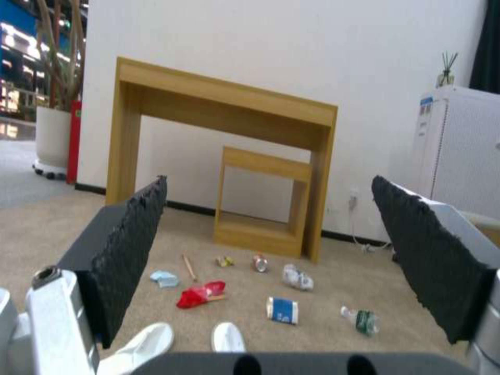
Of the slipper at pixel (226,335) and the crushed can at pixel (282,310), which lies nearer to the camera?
The slipper.

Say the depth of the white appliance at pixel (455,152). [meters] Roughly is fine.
1.63 m.

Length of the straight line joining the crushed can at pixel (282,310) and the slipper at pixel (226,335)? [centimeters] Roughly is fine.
27 cm.

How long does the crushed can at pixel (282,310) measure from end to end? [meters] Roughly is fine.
0.12 m.

